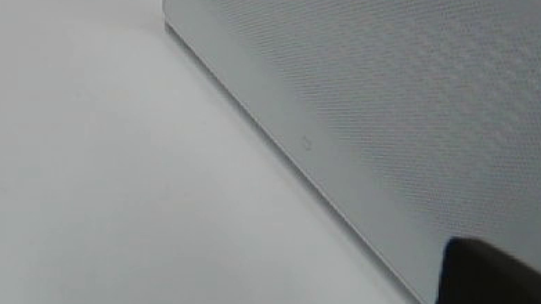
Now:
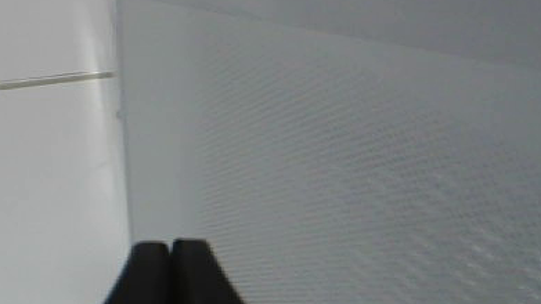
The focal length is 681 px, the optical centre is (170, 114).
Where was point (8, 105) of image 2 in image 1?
out of view
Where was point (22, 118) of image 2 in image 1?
out of view
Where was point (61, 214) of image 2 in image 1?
out of view
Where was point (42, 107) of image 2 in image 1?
out of view
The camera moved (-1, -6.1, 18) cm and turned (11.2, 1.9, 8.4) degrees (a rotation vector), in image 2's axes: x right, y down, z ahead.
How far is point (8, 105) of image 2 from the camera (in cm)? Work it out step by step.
Same point in image 1: out of view, so can't triangulate
Depth ~ 53.4 cm
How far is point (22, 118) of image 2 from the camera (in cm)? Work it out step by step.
Same point in image 1: out of view, so can't triangulate
Depth ~ 51.9 cm
